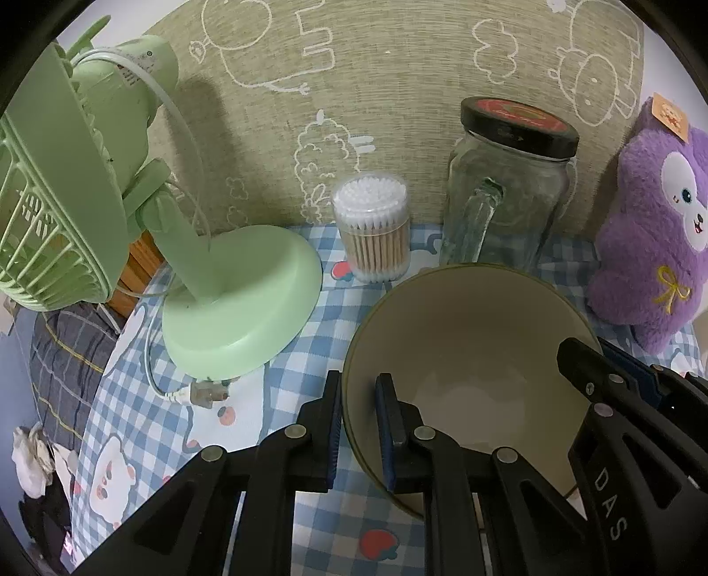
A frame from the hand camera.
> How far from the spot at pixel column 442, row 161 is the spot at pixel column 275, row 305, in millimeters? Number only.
181
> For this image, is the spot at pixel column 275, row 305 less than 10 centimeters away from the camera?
no
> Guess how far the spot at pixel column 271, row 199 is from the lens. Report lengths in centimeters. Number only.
26.1
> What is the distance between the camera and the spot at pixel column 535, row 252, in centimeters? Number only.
14.4
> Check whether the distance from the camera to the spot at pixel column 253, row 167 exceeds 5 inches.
yes
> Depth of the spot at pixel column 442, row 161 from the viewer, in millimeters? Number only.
196
